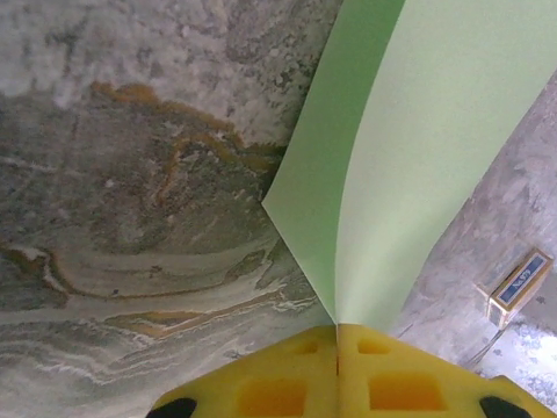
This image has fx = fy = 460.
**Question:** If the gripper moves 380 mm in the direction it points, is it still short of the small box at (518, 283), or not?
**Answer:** no

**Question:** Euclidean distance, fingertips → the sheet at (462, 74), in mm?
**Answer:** 63

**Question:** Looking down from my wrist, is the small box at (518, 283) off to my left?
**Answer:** no

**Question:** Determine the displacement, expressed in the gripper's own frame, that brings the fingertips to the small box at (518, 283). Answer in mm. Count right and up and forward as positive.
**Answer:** [152, -167, 233]

